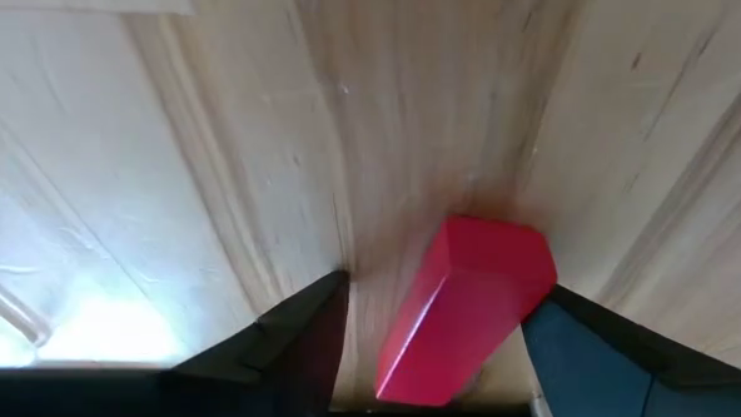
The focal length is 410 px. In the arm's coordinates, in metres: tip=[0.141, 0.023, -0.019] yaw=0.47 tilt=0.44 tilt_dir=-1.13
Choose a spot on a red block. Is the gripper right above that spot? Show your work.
Red block: pixel (485, 279)
Going straight down, the gripper lands at: (440, 292)
Error right in the picture ≈ 0.007 m
Error up in the picture ≈ 0.022 m
Picture right, in the arm's axes = (cos(yaw), sin(yaw)) = (cos(0.47), sin(0.47)) = (0.892, 0.453)
Picture up, in the arm's axes = (-sin(yaw), cos(yaw)) = (-0.453, 0.892)
Move = error right × picture right + error up × picture up = 0.007 × (0.892, 0.453) + 0.022 × (-0.453, 0.892) = (-0.004, 0.023) m
Target = tip + move = (0.141, 0.023) + (-0.004, 0.023) = (0.137, 0.046) m
Length of the move = √((-0.004)² + 0.023²) = 0.023 m
Lined up (within 0.02 m)? 0.023 ≥ 0.02, so no
